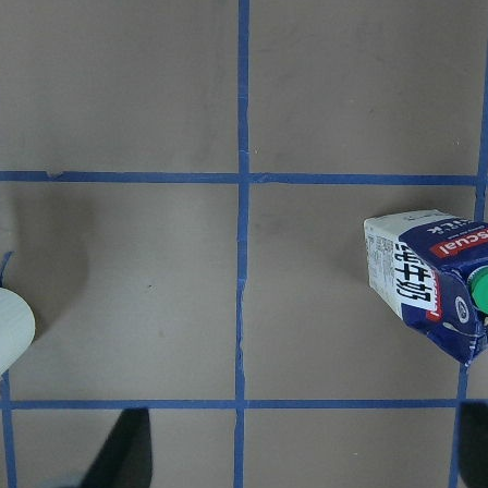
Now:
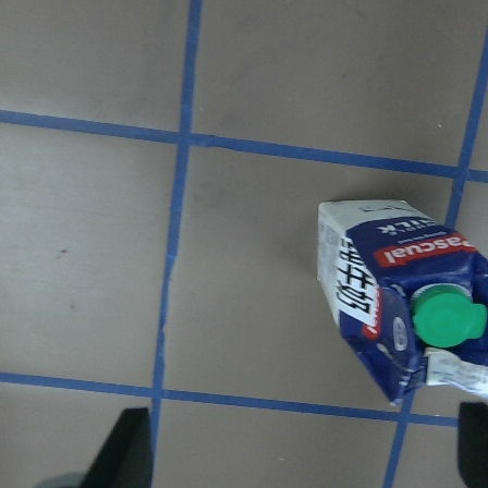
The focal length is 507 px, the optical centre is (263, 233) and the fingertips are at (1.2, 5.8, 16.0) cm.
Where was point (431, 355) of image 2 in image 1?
out of view
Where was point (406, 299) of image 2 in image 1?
[464, 280]
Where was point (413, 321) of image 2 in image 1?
[472, 297]
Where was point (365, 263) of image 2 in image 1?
[423, 258]
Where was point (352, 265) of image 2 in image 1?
[408, 263]
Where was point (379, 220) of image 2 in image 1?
[426, 224]
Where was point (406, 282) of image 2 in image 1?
[462, 267]
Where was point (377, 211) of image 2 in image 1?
[420, 218]
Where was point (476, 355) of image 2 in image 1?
out of view
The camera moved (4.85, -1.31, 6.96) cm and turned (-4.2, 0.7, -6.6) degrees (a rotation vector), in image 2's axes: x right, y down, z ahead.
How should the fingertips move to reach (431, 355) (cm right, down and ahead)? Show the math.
Match in image 1: out of view, so can't triangulate
Depth by eye ≈ 26.4 cm
Right of the camera = (x − centre x) × depth ÷ focal length = (431 − 263) × 26.4 ÷ 507 = 8.7 cm
Down from the camera = (y − centre y) × depth ÷ focal length = (355 − 233) × 26.4 ÷ 507 = 6.4 cm
Offset = (right, down, depth) − fingertips = (8.7, 6.4, 26.4) − (1.2, 5.8, 16.0) = (7.5, 0.6, 10.4) cm
If I closed now, would that point be between the fingertips? no
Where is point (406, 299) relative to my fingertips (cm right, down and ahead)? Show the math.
Match in image 1: (464, 280)
Lens distortion: small
With the camera's turn undone = (464, 280) rotated by (4.2, -0.7, 6.6) degrees = (451, 265)
Shift in x = 451 − 406 = 45 px
Pixels from centre = 451 − 263 = 188 px
Depth = (focal length × move right − pixels from centre × move ahead) ÷ shift = (507 × 4.85 − 188 × 6.96) ÷ 45 = (2458.95 − 1308.48) ÷ 45 = 1150.47 ÷ 45 = 25.6 cm
Right of the camera = (x − centre x) × depth ÷ focal length = (406 − 263) × 25.6 ÷ 507 = 7.2 cm
Down from the camera = (y − centre y) × depth ÷ focal length = (299 − 233) × 25.6 ÷ 507 = 3.3 cm
Offset = (right, down, depth) − fingertips = (7.2, 3.3, 25.6) − (1.2, 5.8, 16.0) = (6.0, -2.5, 9.6) cm
If I closed now, would that point be between the fingertips? no
